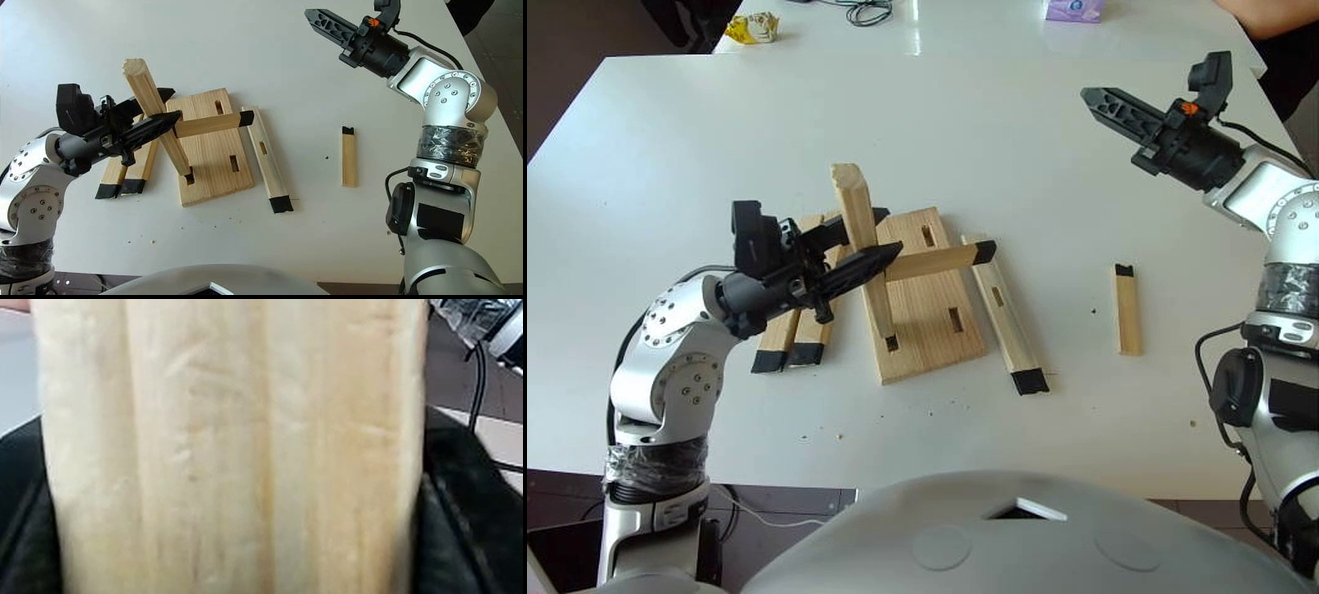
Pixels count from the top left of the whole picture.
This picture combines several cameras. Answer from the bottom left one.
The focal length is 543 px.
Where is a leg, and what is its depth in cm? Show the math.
Pixel: (222, 337)
Endpoints: (36, 335), (424, 335)
Apparent size = 424 − 36 = 388 px
Real size ≈ 4.3 cm
Distance = focal length × real size ÷ apparent size = 543 × 4.3 ÷ 388 = 6.0 cm
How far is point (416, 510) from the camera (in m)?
0.063
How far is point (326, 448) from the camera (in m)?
0.060
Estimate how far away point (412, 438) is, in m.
0.061
